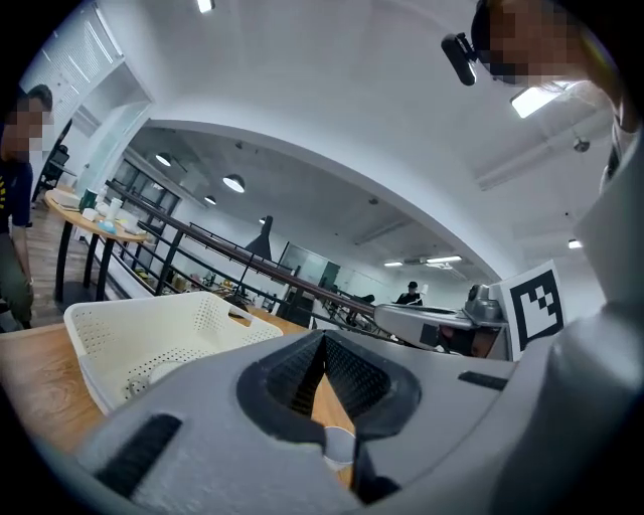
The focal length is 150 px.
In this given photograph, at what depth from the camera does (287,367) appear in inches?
2.46

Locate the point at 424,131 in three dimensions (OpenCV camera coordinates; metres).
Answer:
(1.465, -1.783, 1.533)

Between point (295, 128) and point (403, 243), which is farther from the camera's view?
point (403, 243)

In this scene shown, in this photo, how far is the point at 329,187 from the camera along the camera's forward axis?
3.487 m

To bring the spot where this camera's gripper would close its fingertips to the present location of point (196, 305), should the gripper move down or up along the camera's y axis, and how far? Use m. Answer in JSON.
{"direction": "down", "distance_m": 0.078}

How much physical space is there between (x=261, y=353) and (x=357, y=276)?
651.2cm

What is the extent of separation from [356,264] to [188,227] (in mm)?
5958

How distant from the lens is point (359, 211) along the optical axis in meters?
4.013

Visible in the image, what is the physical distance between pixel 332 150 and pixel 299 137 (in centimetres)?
36.2

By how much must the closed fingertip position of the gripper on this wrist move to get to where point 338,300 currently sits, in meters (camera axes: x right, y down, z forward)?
(0.142, 0.331, 1.166)

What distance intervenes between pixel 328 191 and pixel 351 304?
10.213 ft

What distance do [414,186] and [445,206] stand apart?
0.498 metres

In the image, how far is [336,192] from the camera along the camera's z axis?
3.589 metres

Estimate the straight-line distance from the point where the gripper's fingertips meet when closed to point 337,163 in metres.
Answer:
1.522

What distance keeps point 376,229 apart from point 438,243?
1.927 m

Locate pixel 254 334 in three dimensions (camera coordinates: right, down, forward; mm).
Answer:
(-179, 209, 357)

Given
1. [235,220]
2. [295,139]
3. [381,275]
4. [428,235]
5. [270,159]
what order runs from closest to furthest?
[295,139], [270,159], [428,235], [235,220], [381,275]

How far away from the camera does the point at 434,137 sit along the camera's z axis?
5.088ft

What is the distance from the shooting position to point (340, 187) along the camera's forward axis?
11.085 feet

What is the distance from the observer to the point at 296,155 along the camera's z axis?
54.62 inches

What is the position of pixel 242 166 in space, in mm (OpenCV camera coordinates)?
(-2180, -2475, 3533)

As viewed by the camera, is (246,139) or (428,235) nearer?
(246,139)

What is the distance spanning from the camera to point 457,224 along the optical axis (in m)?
1.455

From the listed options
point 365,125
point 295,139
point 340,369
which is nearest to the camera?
point 340,369

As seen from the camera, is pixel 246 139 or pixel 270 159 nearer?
pixel 246 139

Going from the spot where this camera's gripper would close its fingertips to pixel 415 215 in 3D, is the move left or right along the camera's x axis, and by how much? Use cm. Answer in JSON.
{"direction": "right", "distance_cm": 103.6}

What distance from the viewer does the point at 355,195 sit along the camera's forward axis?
3460mm
